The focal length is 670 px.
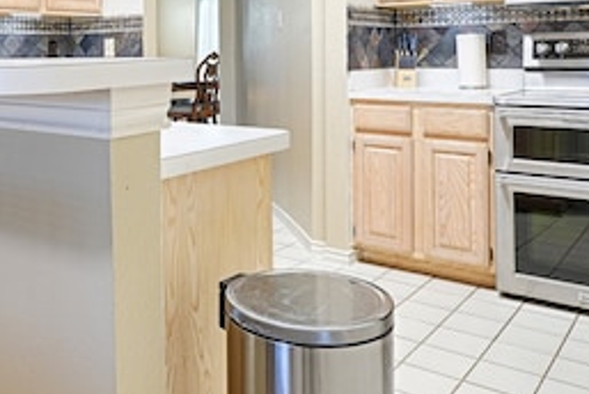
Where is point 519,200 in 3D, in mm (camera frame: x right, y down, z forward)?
(977, -7, 3119)

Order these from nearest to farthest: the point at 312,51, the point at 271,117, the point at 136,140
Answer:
the point at 136,140 < the point at 312,51 < the point at 271,117

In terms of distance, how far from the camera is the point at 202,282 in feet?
4.72

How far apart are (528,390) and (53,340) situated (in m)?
1.70

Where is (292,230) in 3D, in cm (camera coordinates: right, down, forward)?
(-3, 19, 434)

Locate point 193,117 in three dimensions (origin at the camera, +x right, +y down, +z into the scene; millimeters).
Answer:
(-830, -650, 5307)

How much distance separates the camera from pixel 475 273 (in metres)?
3.34

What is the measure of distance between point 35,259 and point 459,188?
2.42 meters

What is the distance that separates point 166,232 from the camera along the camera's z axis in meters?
1.31

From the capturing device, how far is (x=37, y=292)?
1.23m

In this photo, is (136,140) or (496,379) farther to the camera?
(496,379)

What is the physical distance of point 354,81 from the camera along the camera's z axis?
359 cm

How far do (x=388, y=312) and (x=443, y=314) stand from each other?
1.83 m

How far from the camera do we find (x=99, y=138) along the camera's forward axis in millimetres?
1067

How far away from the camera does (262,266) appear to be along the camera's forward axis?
163cm

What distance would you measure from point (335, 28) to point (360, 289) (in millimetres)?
2438

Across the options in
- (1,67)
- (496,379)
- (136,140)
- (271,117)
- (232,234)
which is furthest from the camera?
(271,117)

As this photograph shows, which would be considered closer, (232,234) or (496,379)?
(232,234)

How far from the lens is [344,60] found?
355 cm

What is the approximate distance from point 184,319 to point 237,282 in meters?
0.14

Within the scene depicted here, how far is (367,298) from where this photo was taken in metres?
1.32

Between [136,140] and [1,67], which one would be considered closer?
[1,67]

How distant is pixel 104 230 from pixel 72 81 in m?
0.31
